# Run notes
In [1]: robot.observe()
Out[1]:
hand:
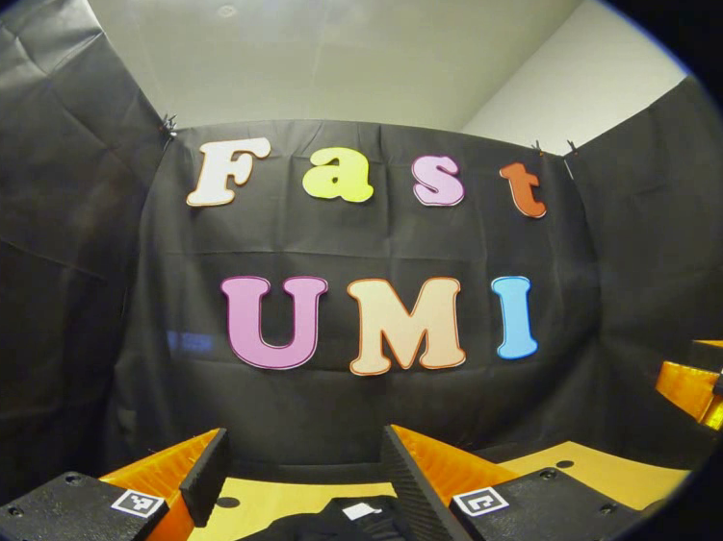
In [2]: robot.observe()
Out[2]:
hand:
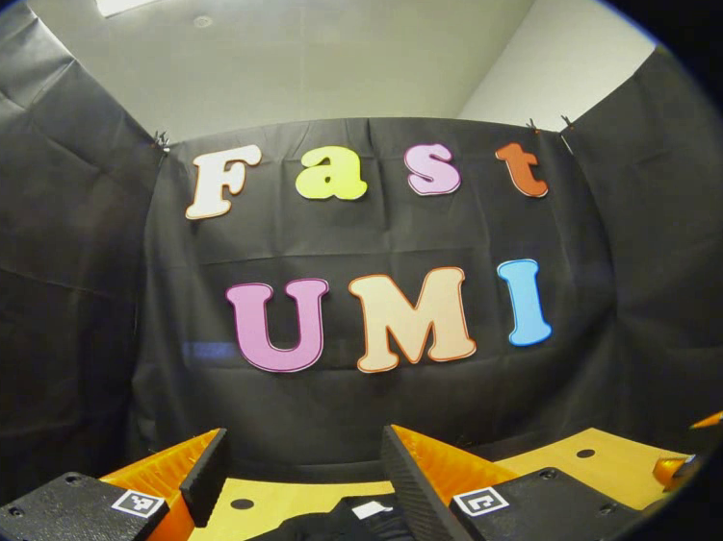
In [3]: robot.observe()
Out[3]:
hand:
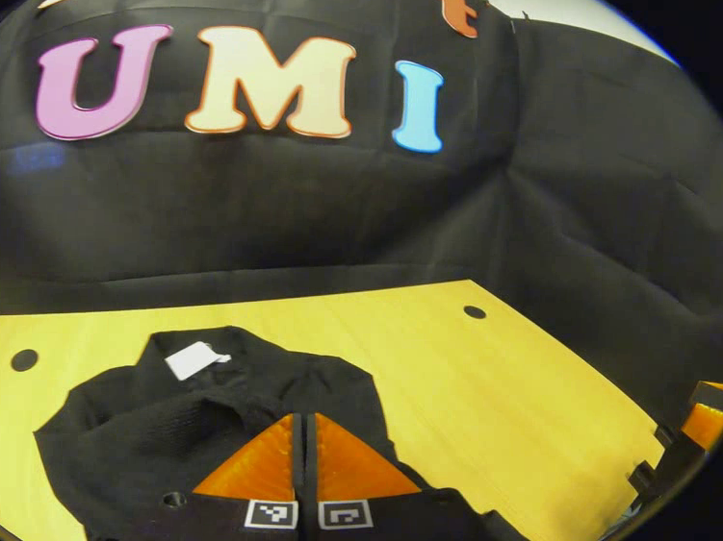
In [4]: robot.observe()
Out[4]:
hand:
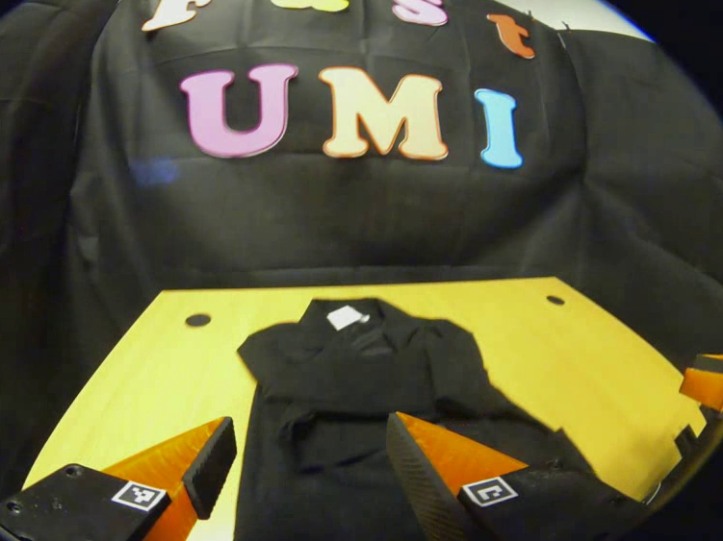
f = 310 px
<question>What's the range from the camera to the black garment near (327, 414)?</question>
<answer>Roughly 27.3 cm from the viewpoint.</answer>
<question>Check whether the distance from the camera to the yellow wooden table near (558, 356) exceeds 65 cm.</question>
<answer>Nope</answer>
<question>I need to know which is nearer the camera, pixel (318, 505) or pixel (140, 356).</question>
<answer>I'd say pixel (318, 505).</answer>
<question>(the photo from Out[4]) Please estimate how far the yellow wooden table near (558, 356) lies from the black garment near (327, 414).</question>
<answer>My estimate is 39.5 cm.</answer>
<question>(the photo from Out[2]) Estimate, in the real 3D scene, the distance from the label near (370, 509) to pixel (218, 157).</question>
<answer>Around 130.6 cm.</answer>
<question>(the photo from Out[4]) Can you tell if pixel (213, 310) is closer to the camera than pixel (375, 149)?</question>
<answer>Yep</answer>
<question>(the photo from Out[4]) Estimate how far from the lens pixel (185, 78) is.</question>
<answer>Depth: 54.8 cm.</answer>
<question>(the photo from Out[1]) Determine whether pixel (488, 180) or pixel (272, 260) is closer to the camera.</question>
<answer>Pixel (272, 260) is closest.</answer>
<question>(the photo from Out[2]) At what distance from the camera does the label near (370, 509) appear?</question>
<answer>42.5 cm from the camera.</answer>
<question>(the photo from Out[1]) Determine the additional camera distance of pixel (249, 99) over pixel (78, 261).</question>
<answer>That's about 164.9 cm.</answer>
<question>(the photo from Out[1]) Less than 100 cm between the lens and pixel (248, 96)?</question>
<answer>Nope</answer>
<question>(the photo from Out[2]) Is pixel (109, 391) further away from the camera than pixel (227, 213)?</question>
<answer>Nope</answer>
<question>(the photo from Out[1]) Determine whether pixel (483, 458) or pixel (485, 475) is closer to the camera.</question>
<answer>Closer: pixel (485, 475)</answer>
